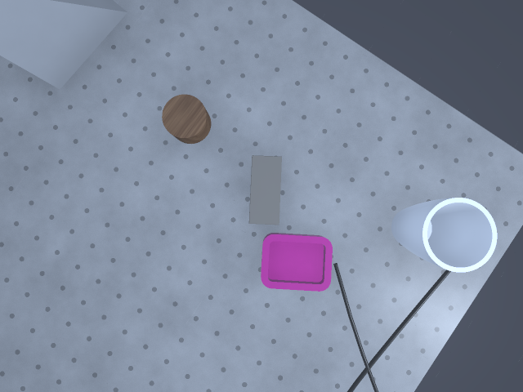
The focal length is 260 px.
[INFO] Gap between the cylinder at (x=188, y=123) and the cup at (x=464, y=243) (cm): 23.3
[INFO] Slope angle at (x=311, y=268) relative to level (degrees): 0
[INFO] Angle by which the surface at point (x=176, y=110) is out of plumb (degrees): 90
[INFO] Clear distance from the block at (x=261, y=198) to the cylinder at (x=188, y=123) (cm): 6.1
